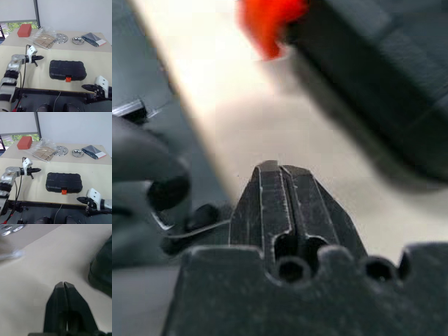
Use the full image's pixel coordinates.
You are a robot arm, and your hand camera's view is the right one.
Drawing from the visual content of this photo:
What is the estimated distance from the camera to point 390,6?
12.2 cm

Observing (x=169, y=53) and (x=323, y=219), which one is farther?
(x=169, y=53)

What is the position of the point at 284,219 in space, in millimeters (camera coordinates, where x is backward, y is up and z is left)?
(-70, -12, -1)

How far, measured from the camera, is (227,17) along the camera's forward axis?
0.621 feet

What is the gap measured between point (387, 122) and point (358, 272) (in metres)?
0.096

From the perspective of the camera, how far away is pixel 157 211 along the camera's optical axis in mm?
565

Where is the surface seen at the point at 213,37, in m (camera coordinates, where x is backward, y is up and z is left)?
(-0.182, 0.083, 0.042)

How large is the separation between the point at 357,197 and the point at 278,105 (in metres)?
0.065

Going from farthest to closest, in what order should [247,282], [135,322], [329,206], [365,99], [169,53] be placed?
1. [135,322]
2. [169,53]
3. [365,99]
4. [329,206]
5. [247,282]

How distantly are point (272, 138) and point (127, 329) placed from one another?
21.0 cm

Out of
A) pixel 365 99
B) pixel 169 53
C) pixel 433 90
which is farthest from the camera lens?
pixel 169 53

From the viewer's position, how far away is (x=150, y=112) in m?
0.964

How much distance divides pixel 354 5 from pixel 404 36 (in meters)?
0.025

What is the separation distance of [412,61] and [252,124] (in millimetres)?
82

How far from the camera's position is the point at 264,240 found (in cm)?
6.5

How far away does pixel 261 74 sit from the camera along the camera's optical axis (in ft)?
0.564

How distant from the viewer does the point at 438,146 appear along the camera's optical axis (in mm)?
124

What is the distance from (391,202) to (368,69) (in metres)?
0.065

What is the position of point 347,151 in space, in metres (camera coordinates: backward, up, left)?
(-0.156, 0.009, -0.036)

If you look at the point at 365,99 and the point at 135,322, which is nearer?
the point at 365,99

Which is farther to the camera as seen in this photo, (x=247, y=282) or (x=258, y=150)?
(x=258, y=150)

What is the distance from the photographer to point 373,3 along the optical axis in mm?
122

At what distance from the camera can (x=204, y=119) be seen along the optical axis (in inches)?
6.39
